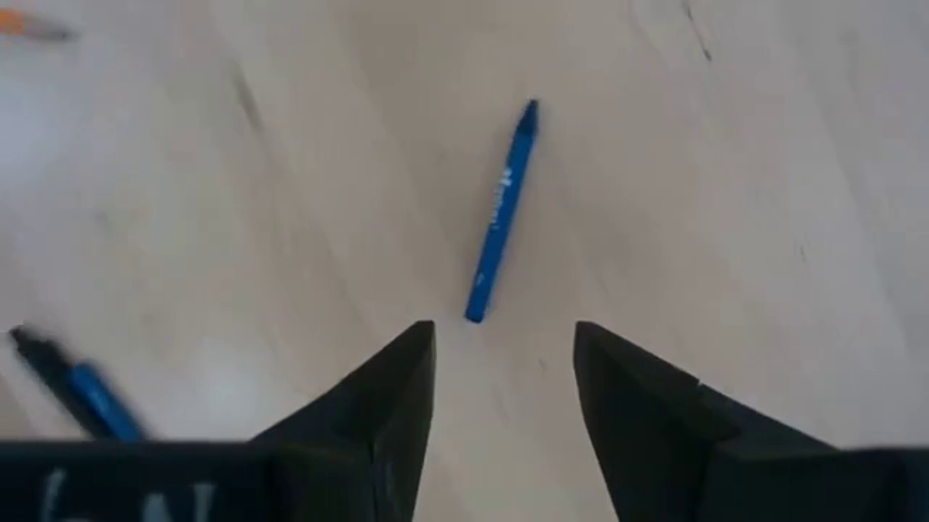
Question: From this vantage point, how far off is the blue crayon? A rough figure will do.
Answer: 18 cm

